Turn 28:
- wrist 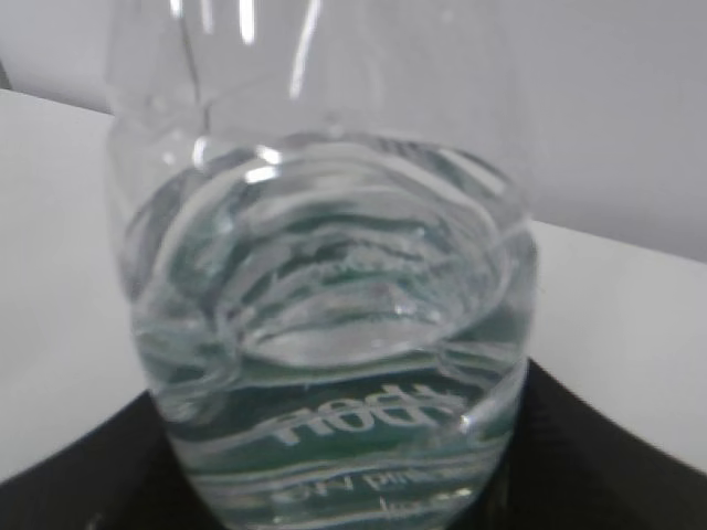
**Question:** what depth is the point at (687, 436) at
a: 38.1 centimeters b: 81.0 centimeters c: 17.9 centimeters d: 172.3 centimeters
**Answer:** c

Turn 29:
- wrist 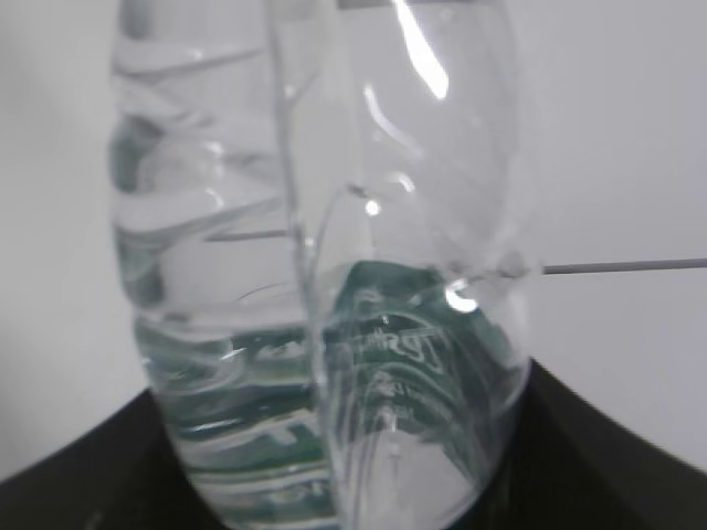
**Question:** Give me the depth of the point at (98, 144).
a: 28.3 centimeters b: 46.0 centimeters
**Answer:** a

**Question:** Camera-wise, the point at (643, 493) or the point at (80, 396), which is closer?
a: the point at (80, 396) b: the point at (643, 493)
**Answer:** b

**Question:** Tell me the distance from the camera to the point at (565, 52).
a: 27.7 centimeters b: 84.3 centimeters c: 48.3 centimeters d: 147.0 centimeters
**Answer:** a

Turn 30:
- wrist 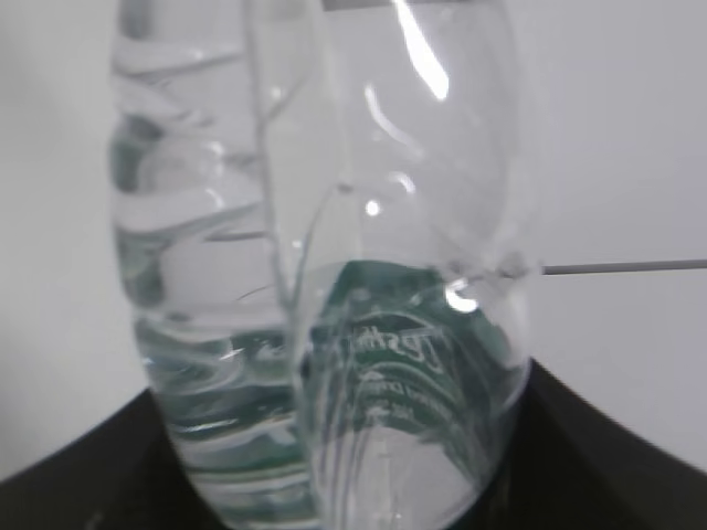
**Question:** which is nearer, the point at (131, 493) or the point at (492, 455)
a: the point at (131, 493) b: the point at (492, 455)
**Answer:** a

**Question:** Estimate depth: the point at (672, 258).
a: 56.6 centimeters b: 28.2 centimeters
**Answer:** b

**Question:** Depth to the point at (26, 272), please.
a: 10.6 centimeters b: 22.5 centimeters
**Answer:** b

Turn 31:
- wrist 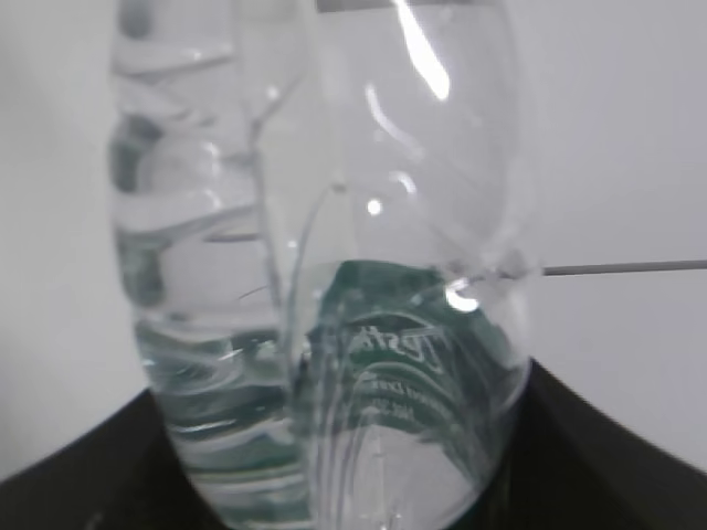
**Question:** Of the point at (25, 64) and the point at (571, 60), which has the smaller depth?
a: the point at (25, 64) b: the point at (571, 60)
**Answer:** a

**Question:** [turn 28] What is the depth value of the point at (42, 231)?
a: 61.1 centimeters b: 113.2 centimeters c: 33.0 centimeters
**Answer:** c

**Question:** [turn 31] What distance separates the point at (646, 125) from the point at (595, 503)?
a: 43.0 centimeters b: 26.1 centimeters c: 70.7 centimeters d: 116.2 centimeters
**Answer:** b

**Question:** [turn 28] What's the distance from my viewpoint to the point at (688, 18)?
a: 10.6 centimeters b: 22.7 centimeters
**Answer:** b

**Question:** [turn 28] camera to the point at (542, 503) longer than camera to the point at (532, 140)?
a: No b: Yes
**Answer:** a

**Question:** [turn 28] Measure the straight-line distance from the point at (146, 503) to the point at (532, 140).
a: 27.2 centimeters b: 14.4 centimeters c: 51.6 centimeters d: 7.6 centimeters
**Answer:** a

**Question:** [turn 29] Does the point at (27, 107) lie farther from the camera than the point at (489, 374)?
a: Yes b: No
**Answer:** a

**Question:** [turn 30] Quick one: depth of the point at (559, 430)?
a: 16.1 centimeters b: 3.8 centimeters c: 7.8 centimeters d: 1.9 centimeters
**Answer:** c

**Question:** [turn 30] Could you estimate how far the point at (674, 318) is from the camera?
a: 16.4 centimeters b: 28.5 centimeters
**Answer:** b

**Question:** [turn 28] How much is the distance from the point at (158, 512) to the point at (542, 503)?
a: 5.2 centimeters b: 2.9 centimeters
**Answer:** a

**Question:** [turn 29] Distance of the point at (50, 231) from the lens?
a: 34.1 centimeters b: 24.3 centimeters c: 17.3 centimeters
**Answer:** b

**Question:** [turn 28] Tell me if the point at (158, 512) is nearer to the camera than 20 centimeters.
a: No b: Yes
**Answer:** b

